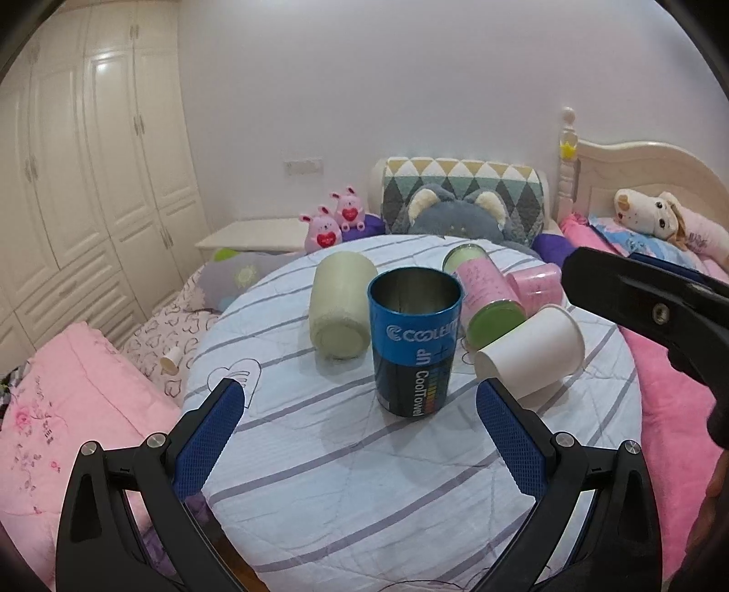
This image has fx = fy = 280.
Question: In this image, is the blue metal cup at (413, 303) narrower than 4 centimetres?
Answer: no

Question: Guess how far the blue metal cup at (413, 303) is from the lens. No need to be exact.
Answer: approx. 23 centimetres

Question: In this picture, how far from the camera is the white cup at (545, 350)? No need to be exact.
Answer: approx. 19 centimetres

